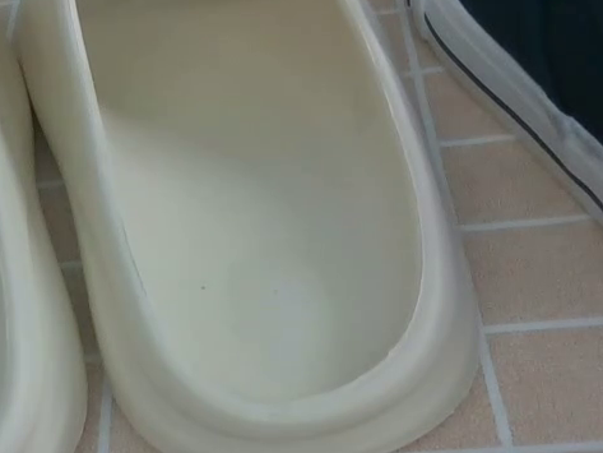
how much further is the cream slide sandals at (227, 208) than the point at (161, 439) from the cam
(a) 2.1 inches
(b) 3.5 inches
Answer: a
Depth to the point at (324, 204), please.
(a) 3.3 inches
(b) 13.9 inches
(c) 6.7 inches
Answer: b
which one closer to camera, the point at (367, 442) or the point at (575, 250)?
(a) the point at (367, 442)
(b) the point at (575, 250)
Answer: a
